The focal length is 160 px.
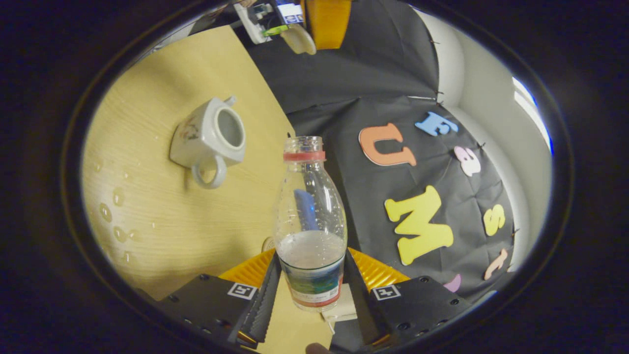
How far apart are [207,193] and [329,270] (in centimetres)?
20.1

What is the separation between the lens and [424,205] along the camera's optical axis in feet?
2.054

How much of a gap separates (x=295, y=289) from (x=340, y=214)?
0.091 m

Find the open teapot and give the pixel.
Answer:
(209, 135)

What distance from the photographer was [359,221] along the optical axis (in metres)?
0.643

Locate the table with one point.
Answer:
(162,216)

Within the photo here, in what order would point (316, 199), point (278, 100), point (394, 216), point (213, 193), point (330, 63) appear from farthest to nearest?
point (278, 100) → point (330, 63) → point (394, 216) → point (213, 193) → point (316, 199)

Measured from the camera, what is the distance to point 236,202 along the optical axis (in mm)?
258

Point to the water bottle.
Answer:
(309,231)

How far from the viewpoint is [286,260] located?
101 millimetres

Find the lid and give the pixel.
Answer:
(300, 39)

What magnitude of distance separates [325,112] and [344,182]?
61.8 cm

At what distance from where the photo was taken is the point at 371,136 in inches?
33.91

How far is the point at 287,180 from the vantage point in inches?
4.13

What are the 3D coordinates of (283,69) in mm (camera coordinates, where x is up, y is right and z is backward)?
(773, -199, -714)

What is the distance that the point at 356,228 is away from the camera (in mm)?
631

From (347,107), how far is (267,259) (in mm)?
1152

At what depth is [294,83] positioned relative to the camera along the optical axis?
836mm

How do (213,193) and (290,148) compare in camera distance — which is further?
(213,193)

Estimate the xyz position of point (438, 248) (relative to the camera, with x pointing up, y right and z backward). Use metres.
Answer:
(-0.356, 0.571, -0.505)

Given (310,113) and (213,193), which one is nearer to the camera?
(213,193)
